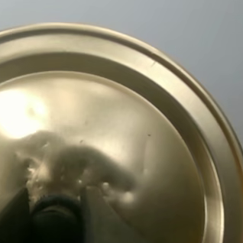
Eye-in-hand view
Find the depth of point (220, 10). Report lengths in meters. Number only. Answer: 0.480
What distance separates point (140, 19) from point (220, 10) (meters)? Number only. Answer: 0.131
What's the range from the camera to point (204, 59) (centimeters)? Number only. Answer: 48.9
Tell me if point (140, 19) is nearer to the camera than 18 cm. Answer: no
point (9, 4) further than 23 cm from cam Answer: yes
